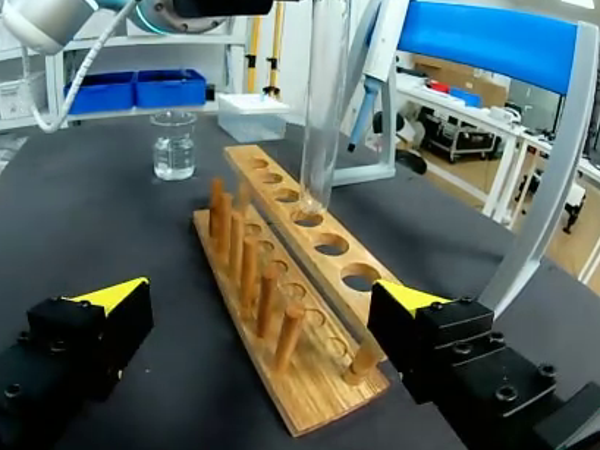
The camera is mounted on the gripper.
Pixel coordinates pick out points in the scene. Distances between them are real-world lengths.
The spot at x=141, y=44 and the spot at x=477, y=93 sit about three hundred eleven centimetres from each other.
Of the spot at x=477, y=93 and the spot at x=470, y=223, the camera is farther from the spot at x=477, y=93.
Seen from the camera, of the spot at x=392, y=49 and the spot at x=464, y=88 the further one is the spot at x=464, y=88.
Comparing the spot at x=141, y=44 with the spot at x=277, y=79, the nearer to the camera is the spot at x=141, y=44.
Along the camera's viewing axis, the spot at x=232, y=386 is eighteen centimetres out.
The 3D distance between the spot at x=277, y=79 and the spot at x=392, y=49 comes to two hundred thirty-three centimetres.
